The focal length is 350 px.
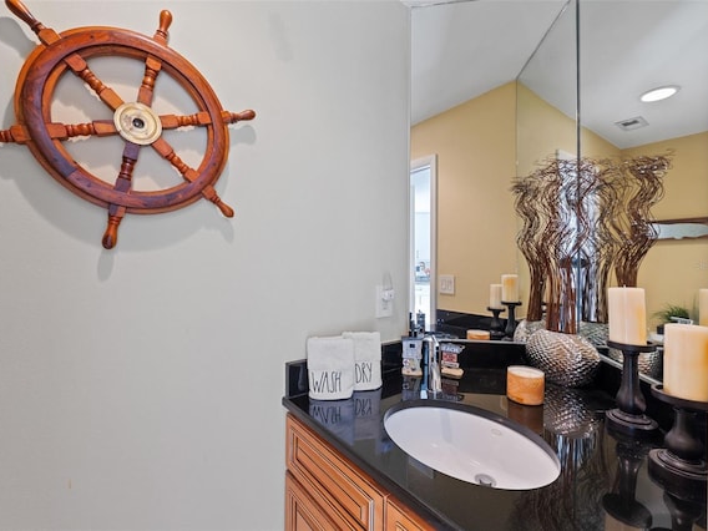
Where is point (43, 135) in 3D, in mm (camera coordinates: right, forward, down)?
(-691, 758, -289)

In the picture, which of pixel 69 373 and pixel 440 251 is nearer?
pixel 69 373

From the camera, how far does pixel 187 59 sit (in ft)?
3.15

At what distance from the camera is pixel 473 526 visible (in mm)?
584

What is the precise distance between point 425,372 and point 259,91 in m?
1.14

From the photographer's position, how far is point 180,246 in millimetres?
959

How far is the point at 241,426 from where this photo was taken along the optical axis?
3.46 ft

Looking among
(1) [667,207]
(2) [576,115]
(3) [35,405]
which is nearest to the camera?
(3) [35,405]

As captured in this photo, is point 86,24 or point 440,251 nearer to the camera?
point 86,24

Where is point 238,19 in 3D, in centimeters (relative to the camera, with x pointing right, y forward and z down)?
(-34, 104, -73)

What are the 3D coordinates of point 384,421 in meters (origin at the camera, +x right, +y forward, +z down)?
(0.08, 1.00, 0.44)

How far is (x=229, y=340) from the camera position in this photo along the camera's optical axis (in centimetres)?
104

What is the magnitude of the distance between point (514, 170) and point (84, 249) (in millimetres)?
1446

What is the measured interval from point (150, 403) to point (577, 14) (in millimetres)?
1897

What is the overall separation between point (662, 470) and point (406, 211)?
106cm

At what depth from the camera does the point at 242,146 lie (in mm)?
1057

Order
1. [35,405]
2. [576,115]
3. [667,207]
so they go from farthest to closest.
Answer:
[576,115]
[667,207]
[35,405]

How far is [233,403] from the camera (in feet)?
3.42

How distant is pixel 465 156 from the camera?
4.86 feet

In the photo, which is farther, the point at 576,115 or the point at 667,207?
the point at 576,115

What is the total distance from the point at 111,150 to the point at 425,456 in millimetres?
1179

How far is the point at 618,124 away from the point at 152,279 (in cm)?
145

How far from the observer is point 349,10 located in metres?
1.30
